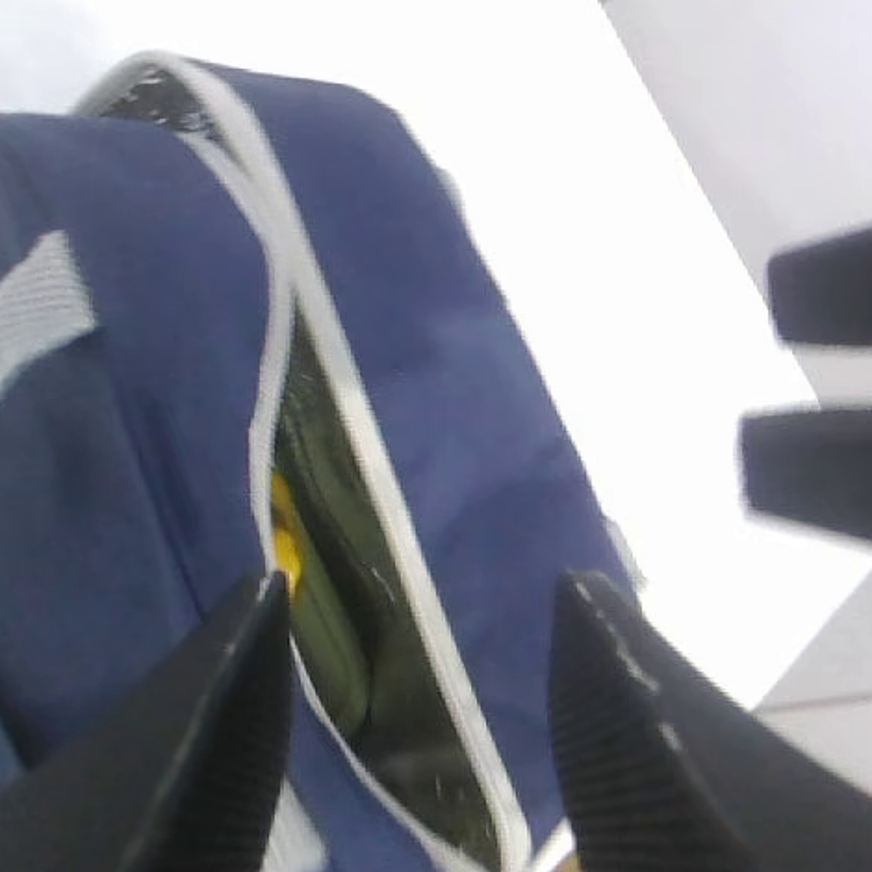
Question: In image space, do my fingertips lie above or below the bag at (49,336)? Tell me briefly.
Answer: In the picture, the fingertips are below the bag at (49,336).

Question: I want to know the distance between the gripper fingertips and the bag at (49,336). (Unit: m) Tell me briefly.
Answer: I'd put it at 0.089 meters.

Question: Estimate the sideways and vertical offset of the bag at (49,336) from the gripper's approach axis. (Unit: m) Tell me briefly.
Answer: It's 0.065 meters to the left and 0.029 meters up.

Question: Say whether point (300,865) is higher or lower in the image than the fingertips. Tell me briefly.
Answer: In the image, point (300,865) appears lower than the fingertips.

